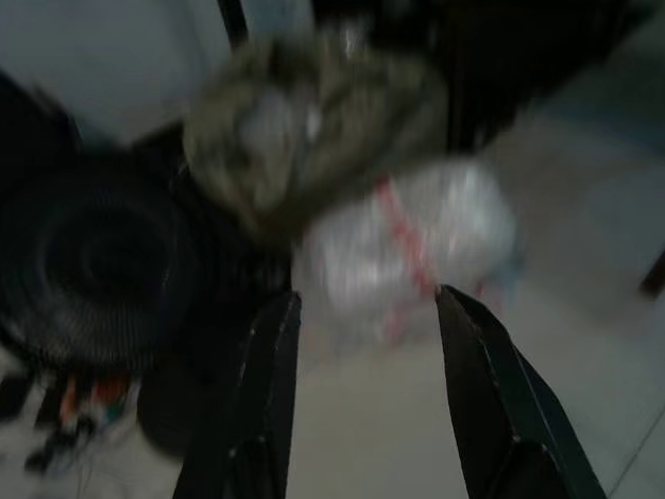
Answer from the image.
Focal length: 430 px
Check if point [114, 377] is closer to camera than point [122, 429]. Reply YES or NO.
YES
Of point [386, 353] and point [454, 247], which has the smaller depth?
Point [454, 247] is closer.
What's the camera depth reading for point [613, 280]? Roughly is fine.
Roughly 1025mm.
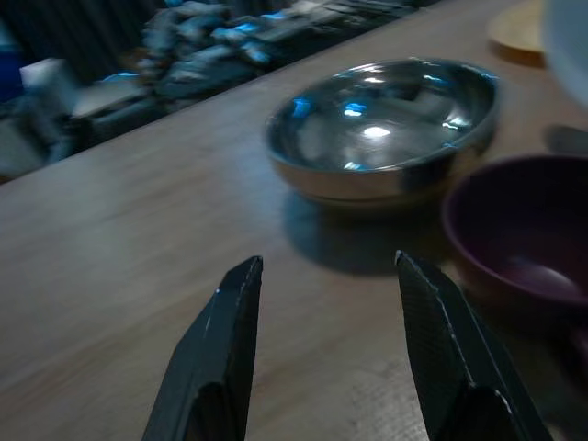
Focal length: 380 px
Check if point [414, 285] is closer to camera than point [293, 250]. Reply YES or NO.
YES
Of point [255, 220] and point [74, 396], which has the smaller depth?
Point [74, 396] is closer.
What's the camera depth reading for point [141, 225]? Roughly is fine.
Roughly 359mm.
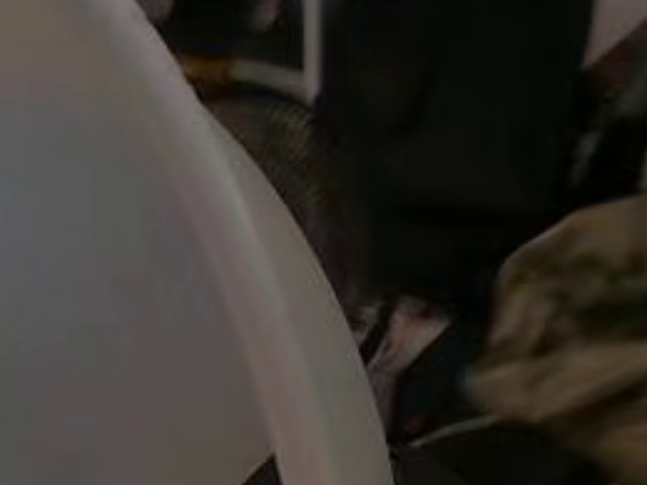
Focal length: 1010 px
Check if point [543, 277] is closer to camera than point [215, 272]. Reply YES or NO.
NO
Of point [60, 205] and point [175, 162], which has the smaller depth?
Point [175, 162] is closer.
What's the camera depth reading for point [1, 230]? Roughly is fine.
Roughly 123mm.
